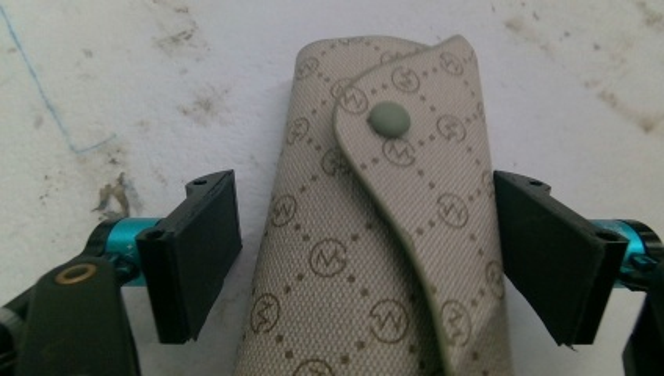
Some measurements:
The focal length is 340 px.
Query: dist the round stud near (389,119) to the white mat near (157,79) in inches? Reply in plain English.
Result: 3.8 inches
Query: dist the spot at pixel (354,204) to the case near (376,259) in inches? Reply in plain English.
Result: 0.5 inches
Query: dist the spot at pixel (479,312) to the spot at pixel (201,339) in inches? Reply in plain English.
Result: 2.8 inches
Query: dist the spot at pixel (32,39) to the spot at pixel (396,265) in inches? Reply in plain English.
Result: 6.5 inches
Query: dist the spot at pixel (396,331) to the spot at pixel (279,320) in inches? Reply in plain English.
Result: 0.9 inches
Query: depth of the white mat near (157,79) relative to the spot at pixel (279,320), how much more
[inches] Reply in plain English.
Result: 2.3 inches behind.
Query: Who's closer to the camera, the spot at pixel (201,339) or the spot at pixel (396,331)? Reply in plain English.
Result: The spot at pixel (396,331), it seems.
